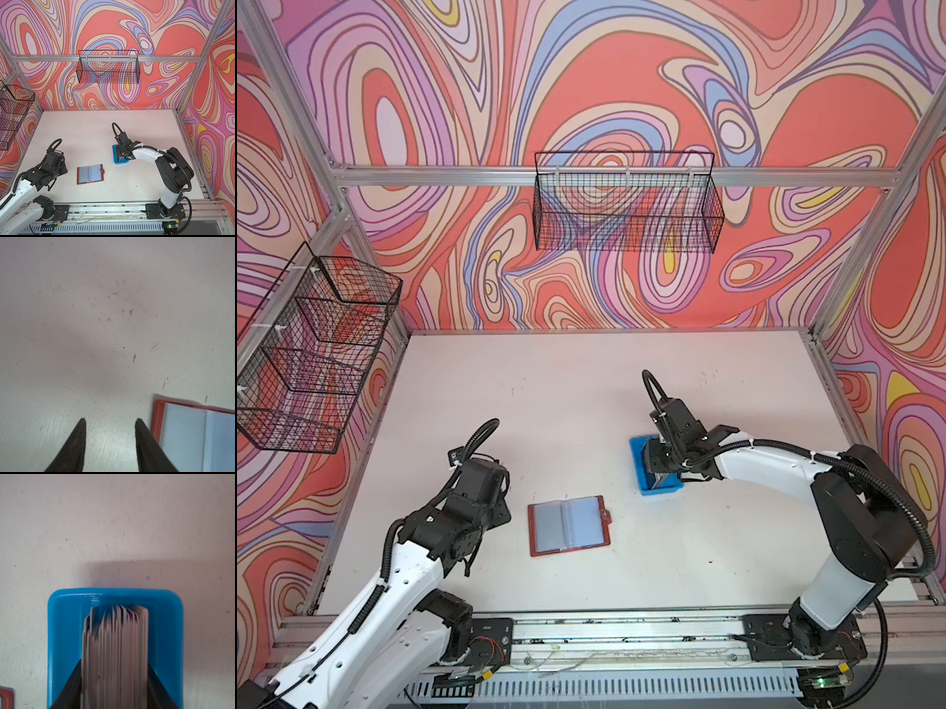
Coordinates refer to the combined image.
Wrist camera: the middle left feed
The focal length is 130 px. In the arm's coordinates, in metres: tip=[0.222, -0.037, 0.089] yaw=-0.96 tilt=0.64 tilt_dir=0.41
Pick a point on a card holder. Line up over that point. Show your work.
Card holder: pixel (207, 440)
Going straight down, the gripper lands at: (100, 404)
Offset right in the image ≈ 0.149 m
Offset up in the image ≈ -0.049 m
Image right, in the arm's axes = (cos(yaw), sin(yaw)) = (cos(-0.96), sin(-0.96)) = (0.574, -0.819)
Image up, in the arm's axes = (-sin(yaw), cos(yaw)) = (0.819, 0.574)
Move = offset right * image right + offset up * image up = 0.149 * (0.574, -0.819) + (-0.049) * (0.819, 0.574) = (0.045, -0.150) m
New position = tip + move = (0.222, -0.037) + (0.045, -0.150) = (0.267, -0.187) m
Length of the move = sqrt(0.045^2 + (-0.150)^2) = 0.157 m
Lined up before moving (within 0.02 m)? 0.157 >= 0.02, so no
